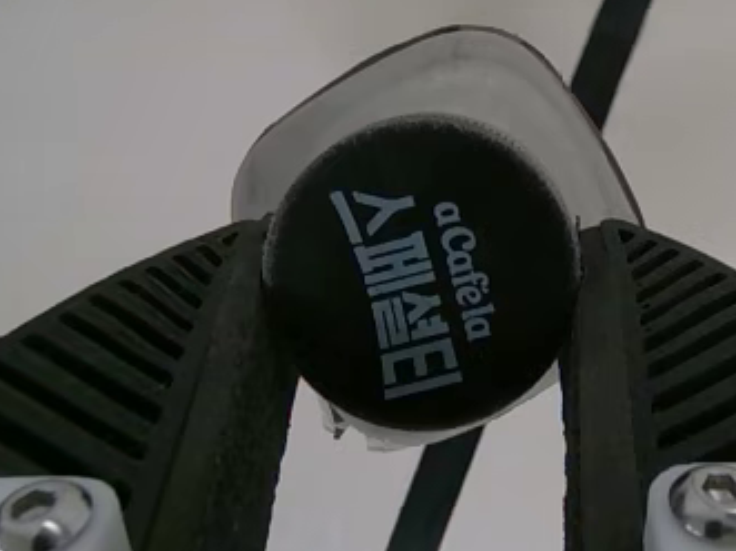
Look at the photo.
**Tell me how far into the scene the surface at (365,209) sits, measured from the camera. Roughly is fine. Spell it out.**
Ten centimetres

**Given the surface at (474,547) and the surface at (719,372), return the one farther from the camera.**
The surface at (474,547)

**is the surface at (428,234) nearer to camera compared to the surface at (32,136)**
Yes

**Could you check if the surface at (632,361) is closer to the camera than 4 centimetres?**
No

**The surface at (714,103) from the surface at (632,361), distance? Roughly is fine. Spell it out.**
Twenty-seven centimetres

